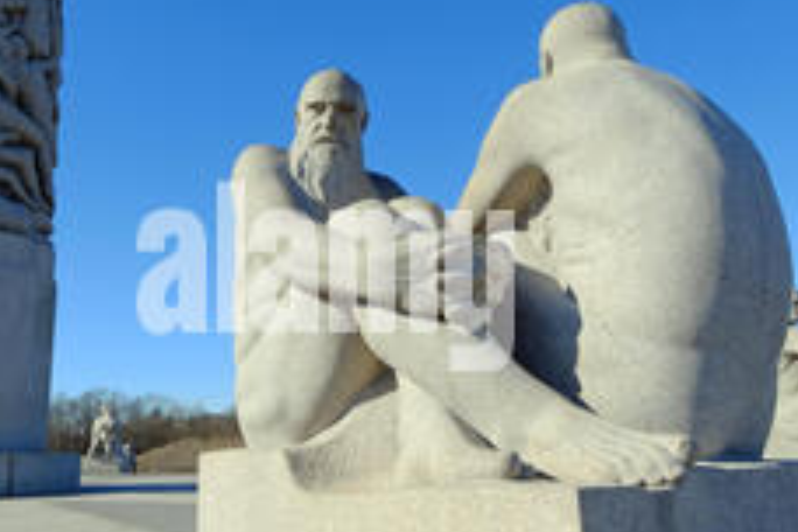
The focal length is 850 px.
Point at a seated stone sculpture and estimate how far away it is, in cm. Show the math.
Pixel: (586, 285)
Endpoints: (243, 320), (782, 250)
Span in pixels = √((782 − 243)² + (320 − 250)²) = 544 px
Physical span ≈ 170.0 cm
Distance from the camera = focal length × physical span ÷ span in pixels = 850 × 170.0 ÷ 544 = 265.6 cm
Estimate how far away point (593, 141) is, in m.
2.687
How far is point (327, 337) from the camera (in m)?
3.021
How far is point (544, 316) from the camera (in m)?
2.704
